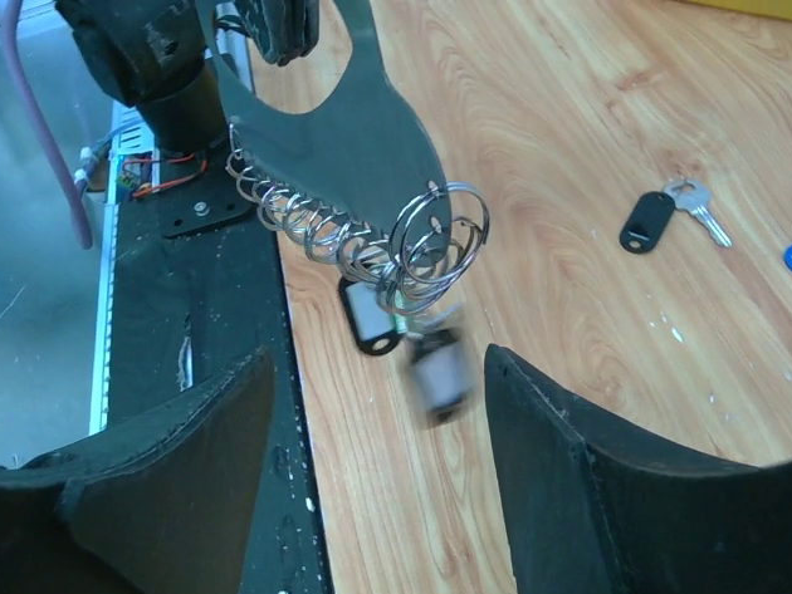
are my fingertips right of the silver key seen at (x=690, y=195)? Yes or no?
no
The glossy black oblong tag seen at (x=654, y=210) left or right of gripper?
right
